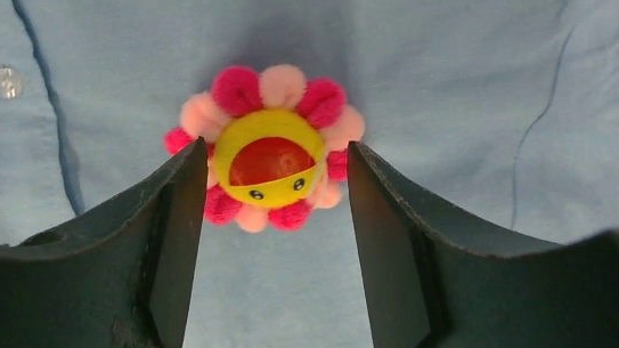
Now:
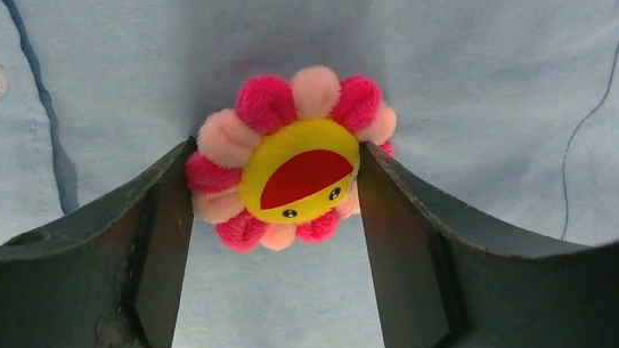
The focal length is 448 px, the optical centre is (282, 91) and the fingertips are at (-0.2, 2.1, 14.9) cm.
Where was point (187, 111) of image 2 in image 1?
[172, 109]
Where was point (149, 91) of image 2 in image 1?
[141, 93]
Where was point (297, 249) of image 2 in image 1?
[271, 235]
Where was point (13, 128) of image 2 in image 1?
[26, 123]
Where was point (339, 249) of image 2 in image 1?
[309, 237]
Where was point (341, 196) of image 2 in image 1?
[306, 188]
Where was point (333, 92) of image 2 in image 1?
[298, 89]
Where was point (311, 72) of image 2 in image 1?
[280, 69]
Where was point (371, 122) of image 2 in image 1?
[334, 121]
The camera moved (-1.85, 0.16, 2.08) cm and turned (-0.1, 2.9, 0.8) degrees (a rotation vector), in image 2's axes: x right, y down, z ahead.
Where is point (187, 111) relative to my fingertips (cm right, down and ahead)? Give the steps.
In image 1: (172, 109)
Lens distortion: small
Without the rotation = (172, 109) rotated by (0.1, -2.9, -0.8) degrees = (148, 110)
Disparity in x = 148 - 187 = -39 px
Pixels from centre = 148 - 282 = -134 px
Depth = (focal length · move right - pixels from centre · move ahead) / disparity = (448 · (-1.85) - (-134) · 2.08) / (-39) = (-828.8 - (-278.72)) / (-39) = -550.08 / (-39) = 14.1 cm
Right of the camera = (x - centre x) · depth / focal length = (187 - 282) · 14.1 / 448 = -3.0 cm
Down from the camera = (y - centre y) · depth / focal length = (111 - 91) · 14.1 / 448 = 0.6 cm
From the fingertips = (right, down, depth) - fingertips = (-3.0, 0.6, 14.1) - (-0.2, 2.1, 14.9) = (-2.8, -1.5, -0.8) cm
Between the fingers? maybe
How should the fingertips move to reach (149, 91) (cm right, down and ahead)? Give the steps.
In image 1: (141, 93)
Lens distortion: small
Without the rotation = (141, 93) rotated by (0.1, -2.9, -0.8) degrees = (116, 94)
Disparity in x = 116 - 149 = -33 px
Pixels from centre = 116 - 282 = -166 px
Depth = (focal length · move right - pixels from centre · move ahead) / disparity = (448 · (-1.85) - (-166) · 2.08) / (-33) = (-828.8 - (-345.28)) / (-33) = -483.52 / (-33) = 14.7 cm
Right of the camera = (x - centre x) · depth / focal length = (149 - 282) · 14.7 / 448 = -4.4 cm
Down from the camera = (y - centre y) · depth / focal length = (91 - 91) · 14.7 / 448 = 0.0 cm
From the fingertips = (right, down, depth) - fingertips = (-4.4, 0.0, 14.7) - (-0.2, 2.1, 14.9) = (-4.2, -2.1, -0.2) cm
Between the fingers? maybe
